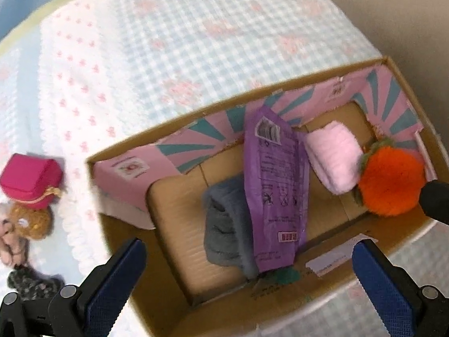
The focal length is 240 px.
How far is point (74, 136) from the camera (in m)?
0.251
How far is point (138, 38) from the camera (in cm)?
28.2
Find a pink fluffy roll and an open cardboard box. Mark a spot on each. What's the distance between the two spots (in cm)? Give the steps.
Pink fluffy roll: pixel (334, 160), depth ≈ 22.5 cm
Open cardboard box: pixel (210, 319), depth ≈ 17.7 cm
Gap in the image plane ≈ 17.6 cm
Depth gap = 22.5 - 17.7 = 4.8 cm
Straight-line distance = sqrt(gap in the image plane^2 + depth gap^2) = sqrt(17.6^2 + 4.8^2) = 18.2 cm
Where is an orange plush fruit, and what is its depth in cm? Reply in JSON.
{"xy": [390, 182], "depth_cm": 20.3}
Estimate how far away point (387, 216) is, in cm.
22.3
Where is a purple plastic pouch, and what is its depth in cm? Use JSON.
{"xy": [274, 192], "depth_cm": 20.0}
